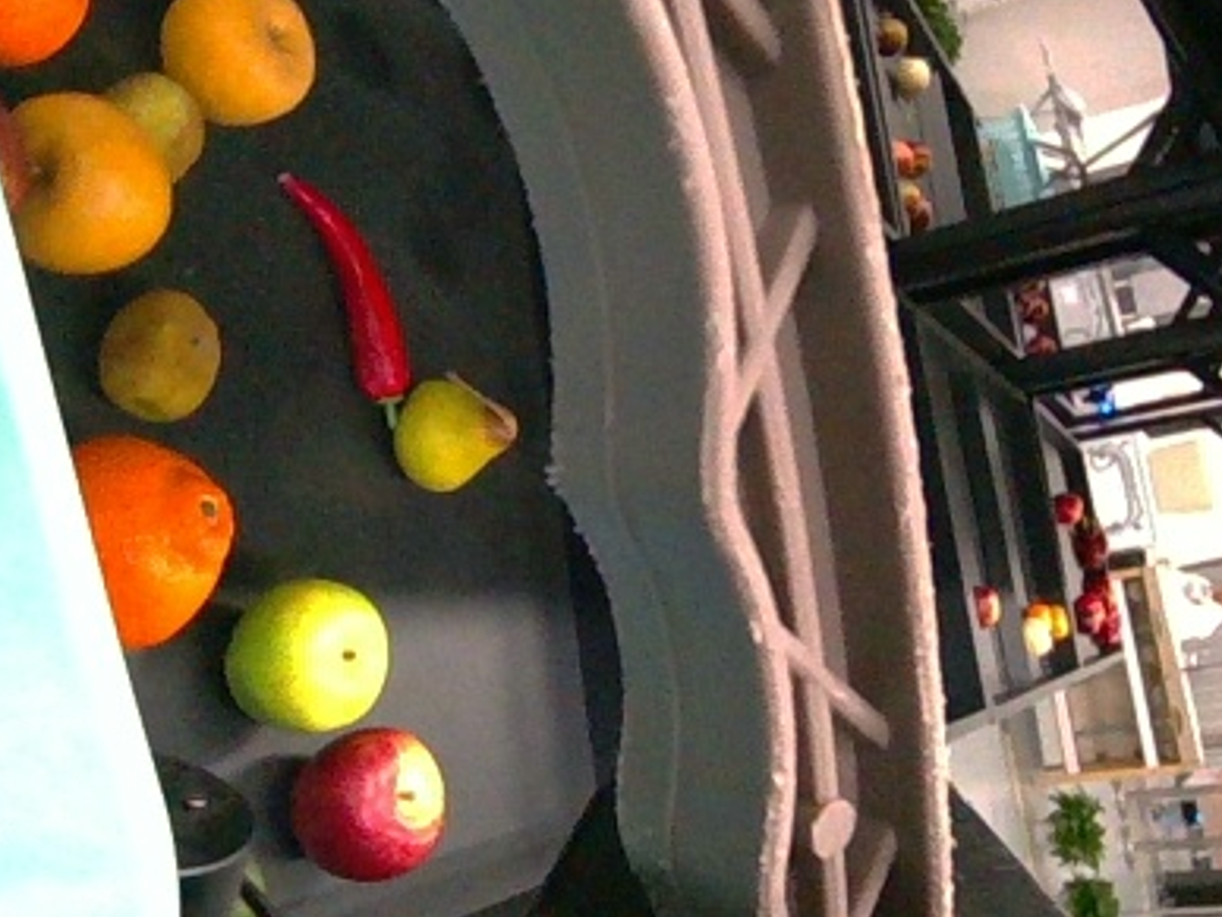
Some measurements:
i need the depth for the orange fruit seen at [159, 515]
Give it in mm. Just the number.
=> 530
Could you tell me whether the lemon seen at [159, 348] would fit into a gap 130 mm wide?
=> Yes.
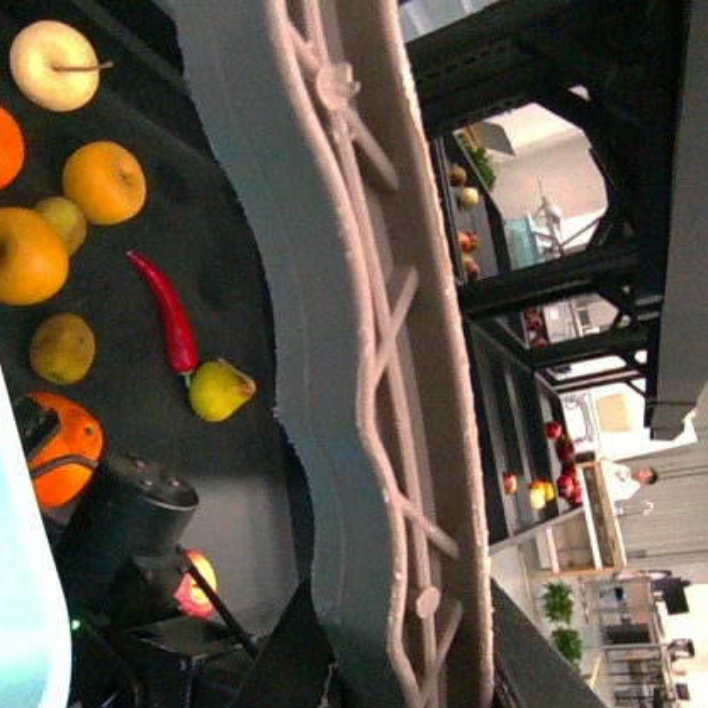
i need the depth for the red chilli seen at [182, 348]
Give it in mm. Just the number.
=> 780
